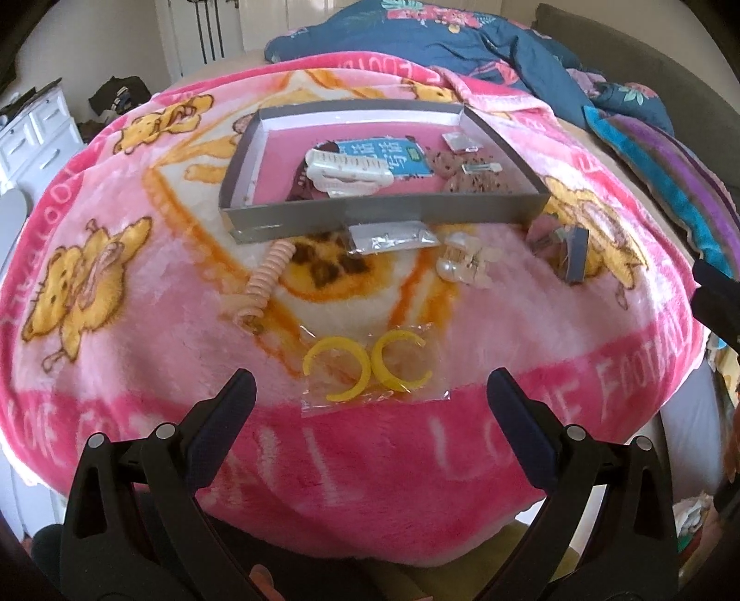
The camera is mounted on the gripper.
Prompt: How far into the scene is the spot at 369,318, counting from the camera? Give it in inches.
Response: 7.3 in

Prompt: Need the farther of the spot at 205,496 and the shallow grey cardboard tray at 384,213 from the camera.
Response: the shallow grey cardboard tray at 384,213

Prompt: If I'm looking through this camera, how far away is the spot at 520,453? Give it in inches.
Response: 2.9 in

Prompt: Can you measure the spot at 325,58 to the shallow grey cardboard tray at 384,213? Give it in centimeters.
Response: 51.2 cm

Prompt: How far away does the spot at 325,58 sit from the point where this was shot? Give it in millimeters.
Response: 452 mm

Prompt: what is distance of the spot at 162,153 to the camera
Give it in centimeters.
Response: 30.8 cm

